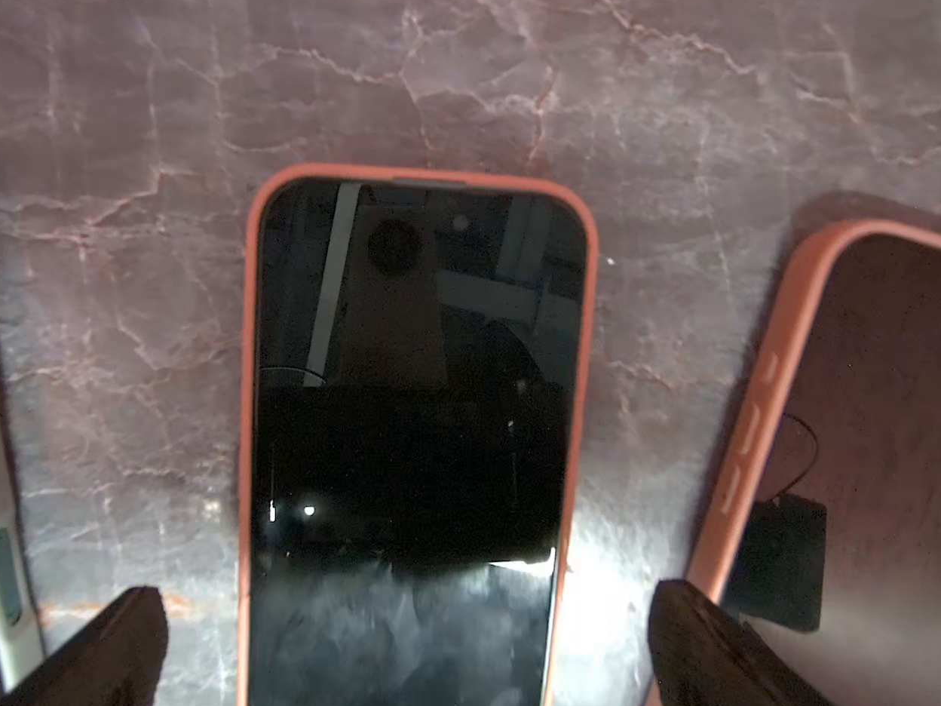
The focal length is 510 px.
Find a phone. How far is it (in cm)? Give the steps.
Pixel: (420, 280)
Edge pixels: (241, 468), (575, 480)
Size in pixels = √((575 - 241)² + (480 - 468)²) = 334 px
Real size ≈ 7.7 cm
Distance = focal length · real size / size in pixels = 510 · 7.7 / 334 = 11.8 cm
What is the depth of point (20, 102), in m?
0.111
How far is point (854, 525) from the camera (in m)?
0.123
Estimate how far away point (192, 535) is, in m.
0.123
